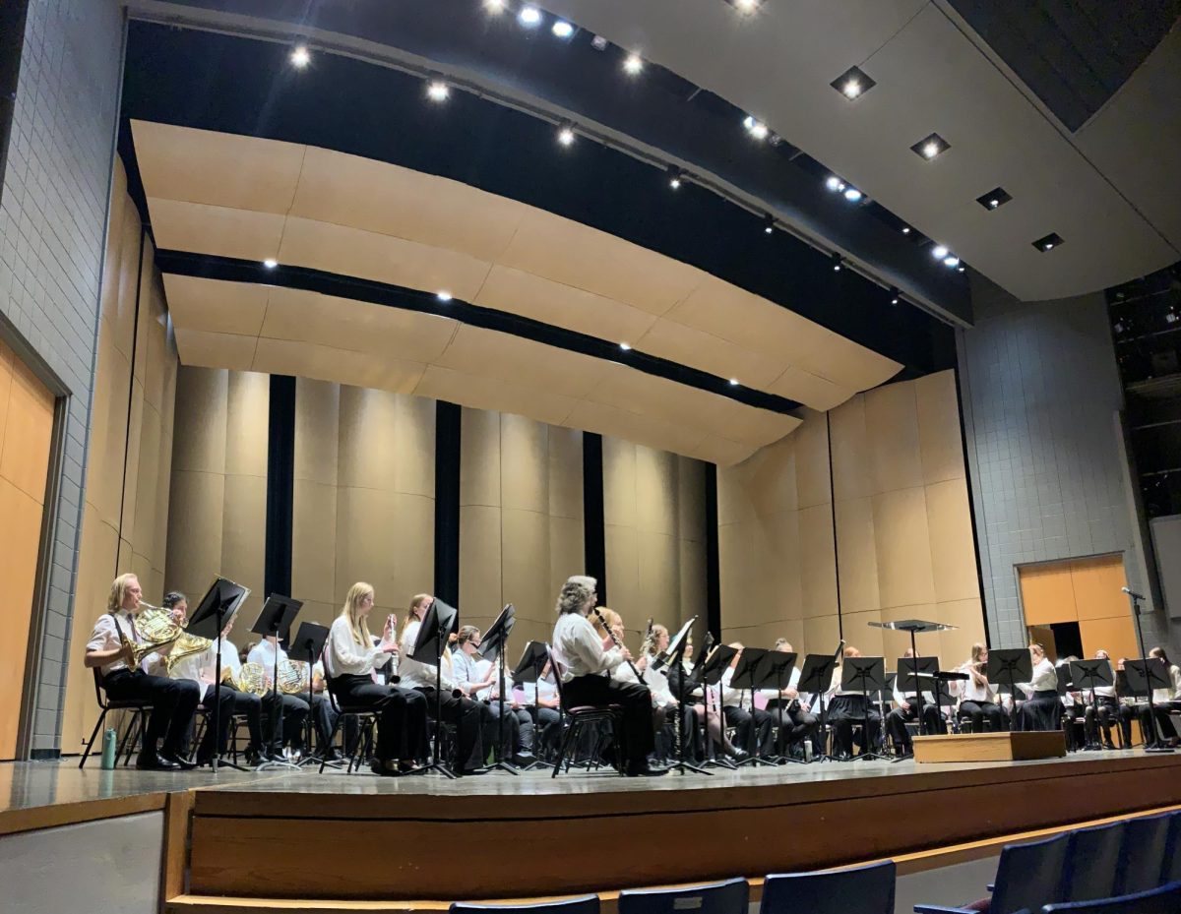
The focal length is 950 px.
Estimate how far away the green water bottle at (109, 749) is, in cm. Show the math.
Edge pixels: (109, 728), (107, 770)
Physical size ≈ 29.1 cm
Size in pixels = √((109 - 107)² + (770 - 728)²) = 42 px
Depth = focal length × physical size / size in pixels = 950 × 29.1 / 42 = 658.2 cm
